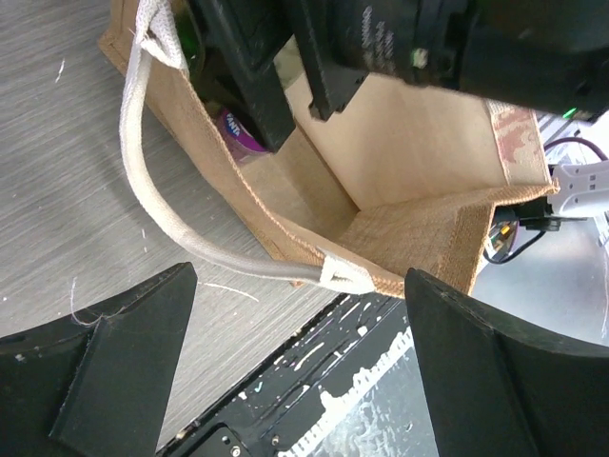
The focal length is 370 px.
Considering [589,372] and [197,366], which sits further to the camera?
[197,366]

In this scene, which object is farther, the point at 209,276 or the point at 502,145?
the point at 209,276

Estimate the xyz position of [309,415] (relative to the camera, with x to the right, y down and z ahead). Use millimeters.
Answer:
(7, 233, 469)

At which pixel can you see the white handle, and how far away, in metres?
(143, 190), 0.281 metres

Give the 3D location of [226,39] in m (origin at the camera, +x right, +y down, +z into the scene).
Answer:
(-0.029, -0.073, 0.141)

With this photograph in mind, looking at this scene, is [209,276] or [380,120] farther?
[209,276]

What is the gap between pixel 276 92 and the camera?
18.1 cm

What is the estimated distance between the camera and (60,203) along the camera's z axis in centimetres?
35.7

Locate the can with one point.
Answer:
(238,129)

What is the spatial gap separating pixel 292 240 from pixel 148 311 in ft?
0.352

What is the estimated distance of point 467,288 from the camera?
238 mm

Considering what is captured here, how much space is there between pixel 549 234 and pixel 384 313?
0.401m

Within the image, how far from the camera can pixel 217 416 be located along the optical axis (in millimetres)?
421

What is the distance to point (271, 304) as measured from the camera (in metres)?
0.451

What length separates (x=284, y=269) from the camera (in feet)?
0.782

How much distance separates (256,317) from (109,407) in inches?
14.28

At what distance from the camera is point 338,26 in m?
0.149

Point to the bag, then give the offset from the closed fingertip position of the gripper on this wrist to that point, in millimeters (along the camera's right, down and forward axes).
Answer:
(418, 143), offset (113, -102, 213)

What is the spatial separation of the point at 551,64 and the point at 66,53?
0.413 meters

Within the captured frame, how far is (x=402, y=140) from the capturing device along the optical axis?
0.378m
